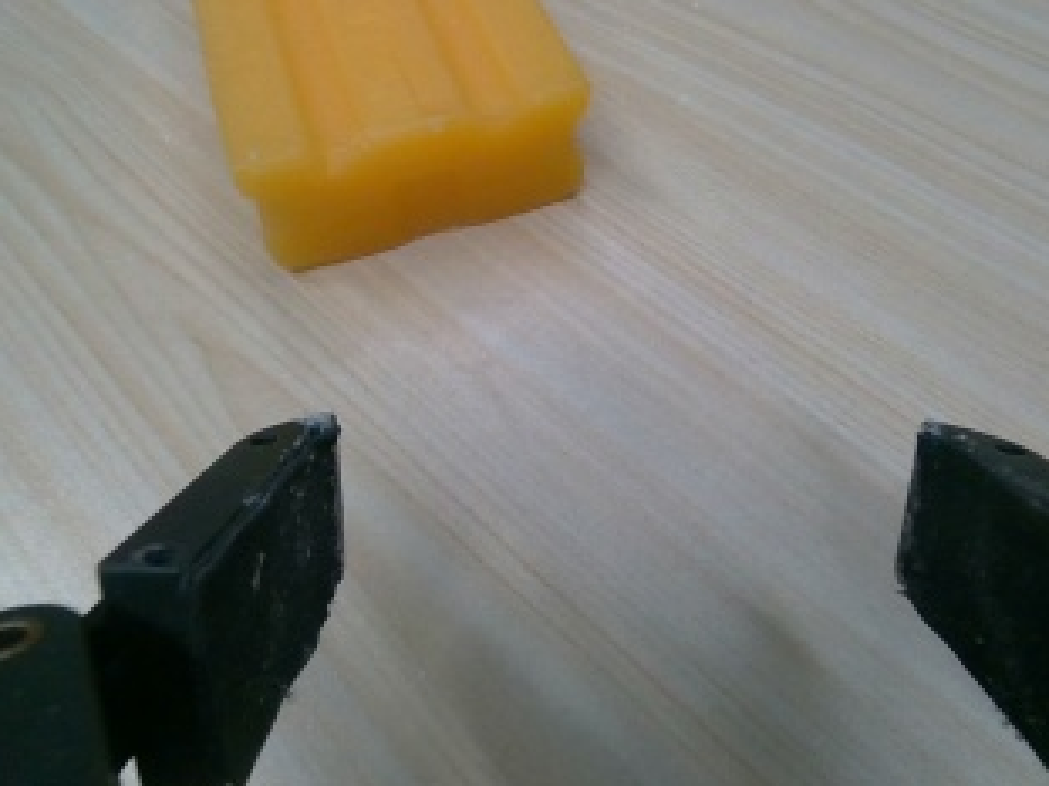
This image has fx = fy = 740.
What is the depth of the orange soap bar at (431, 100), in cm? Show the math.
Actual size ≈ 7.1 cm
Endpoints: (222, 137), (581, 74)
Apparent size = √((581 − 222)² + (137 − 74)²) = 364 px
Depth = focal length × actual size ÷ apparent size = 740 × 7.1 ÷ 364 = 14.4 cm
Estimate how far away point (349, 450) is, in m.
0.14
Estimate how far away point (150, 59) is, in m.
0.19
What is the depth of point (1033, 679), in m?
0.07
